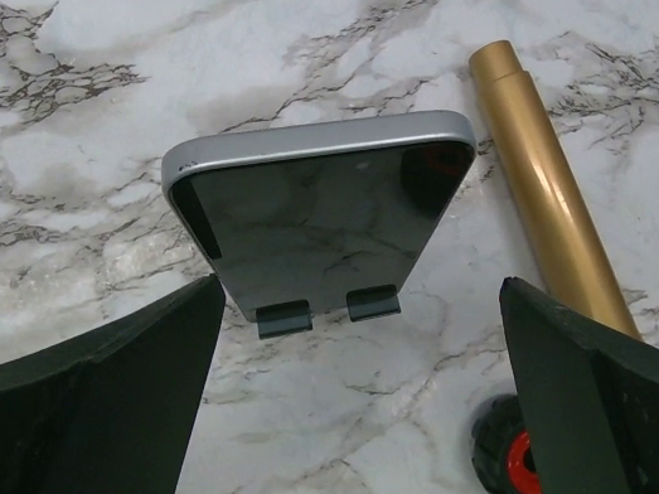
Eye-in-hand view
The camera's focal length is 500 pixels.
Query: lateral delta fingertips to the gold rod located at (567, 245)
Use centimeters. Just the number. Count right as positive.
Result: +10.3
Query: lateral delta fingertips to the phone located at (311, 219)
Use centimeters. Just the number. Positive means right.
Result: -1.2
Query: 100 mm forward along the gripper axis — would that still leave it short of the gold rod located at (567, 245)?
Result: no
